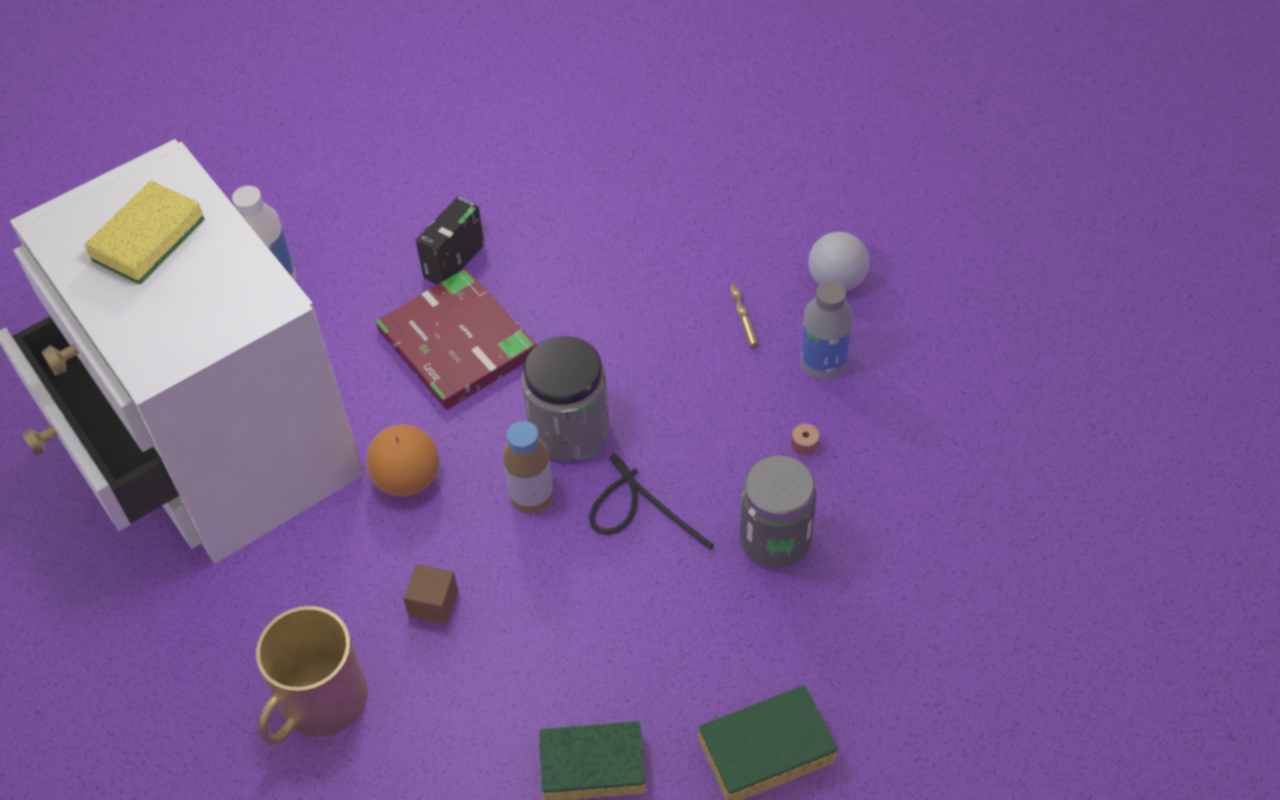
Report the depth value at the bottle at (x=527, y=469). 1.56 m
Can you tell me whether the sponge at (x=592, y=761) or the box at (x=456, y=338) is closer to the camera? The sponge
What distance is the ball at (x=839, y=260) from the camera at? 1.74 m
